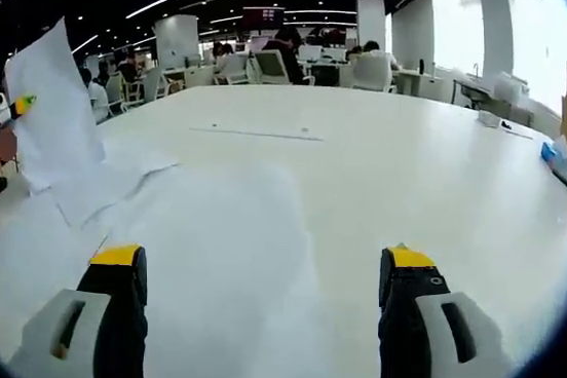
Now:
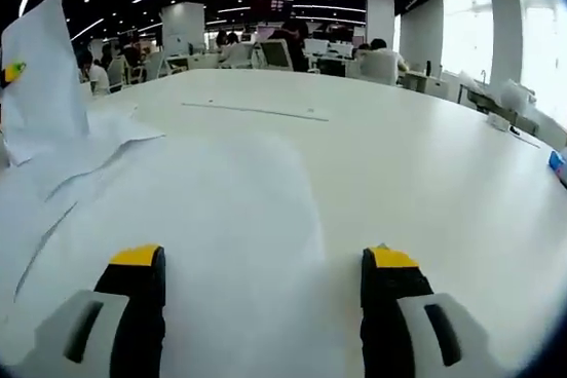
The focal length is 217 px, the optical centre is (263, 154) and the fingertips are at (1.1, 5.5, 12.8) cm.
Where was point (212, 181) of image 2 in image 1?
[228, 207]
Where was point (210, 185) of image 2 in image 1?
[227, 211]
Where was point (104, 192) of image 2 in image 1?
[132, 223]
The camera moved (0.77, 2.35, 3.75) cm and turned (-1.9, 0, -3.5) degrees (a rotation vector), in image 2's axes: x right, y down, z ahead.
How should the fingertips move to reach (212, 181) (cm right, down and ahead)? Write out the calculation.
Match in image 1: (228, 207)
Lens distortion: too large to triangulate
Depth ≈ 18.6 cm
Right of the camera ≈ -4.5 cm
Down from the camera ≈ 2.4 cm
From the fingertips = (right, down, depth) - fingertips = (-4.5, 2.4, 18.6) - (1.1, 5.5, 12.8) = (-5.6, -3.1, 5.8) cm
Between the fingers? no
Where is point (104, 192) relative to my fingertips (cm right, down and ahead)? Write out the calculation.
Match in image 1: (132, 223)
Lens distortion: too large to triangulate
Depth ≈ 16.3 cm
Right of the camera ≈ -15.1 cm
Down from the camera ≈ 3.7 cm
From the fingertips = (right, down, depth) - fingertips = (-15.1, 3.7, 16.3) - (1.1, 5.5, 12.8) = (-16.2, -1.8, 3.5) cm
Between the fingers? no
